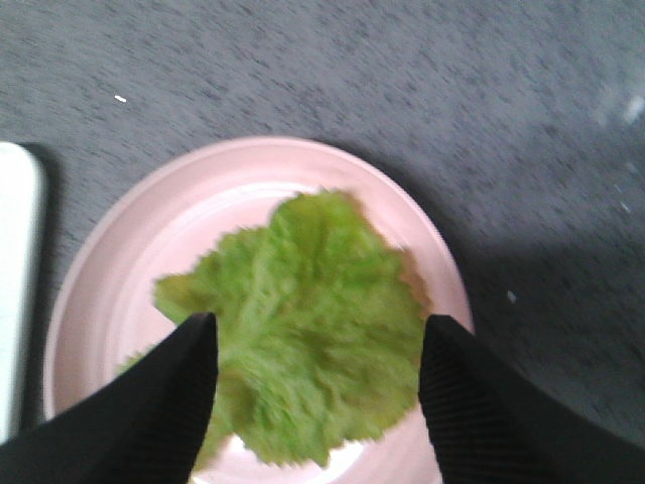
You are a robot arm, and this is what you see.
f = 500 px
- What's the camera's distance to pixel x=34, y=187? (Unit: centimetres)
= 29.8
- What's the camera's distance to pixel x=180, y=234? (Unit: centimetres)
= 26.2
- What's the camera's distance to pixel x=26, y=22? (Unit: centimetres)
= 34.8
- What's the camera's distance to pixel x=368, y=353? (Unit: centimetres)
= 21.1
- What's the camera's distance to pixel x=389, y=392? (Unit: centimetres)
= 20.7
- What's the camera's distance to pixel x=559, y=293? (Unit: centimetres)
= 21.6
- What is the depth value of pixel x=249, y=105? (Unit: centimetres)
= 27.9
